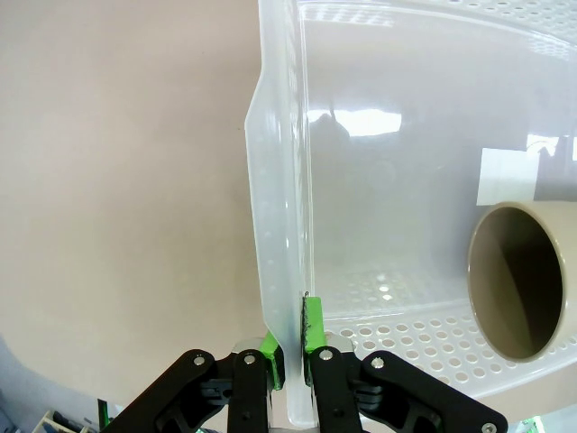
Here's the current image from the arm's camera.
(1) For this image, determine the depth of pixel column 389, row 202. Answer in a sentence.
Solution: In camera coordinates, pixel column 389, row 202 has a depth of 20.0 centimeters.
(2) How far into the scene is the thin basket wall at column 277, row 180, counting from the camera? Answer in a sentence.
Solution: In camera coordinates, the thin basket wall at column 277, row 180 has a depth of 9.8 centimeters.
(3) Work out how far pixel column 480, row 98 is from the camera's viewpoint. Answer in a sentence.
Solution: The distance from the camera to pixel column 480, row 98 is 16.9 centimeters.
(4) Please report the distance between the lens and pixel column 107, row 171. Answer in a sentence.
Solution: By my estimate, pixel column 107, row 171 is 21.2 centimeters from the camera.
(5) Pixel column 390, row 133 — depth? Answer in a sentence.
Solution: From the viewpoint of this photo, pixel column 390, row 133 is 18.4 centimeters away.
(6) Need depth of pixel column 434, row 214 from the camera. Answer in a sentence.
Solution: Relative to the camera, pixel column 434, row 214 sits at a depth of 20.1 centimeters.
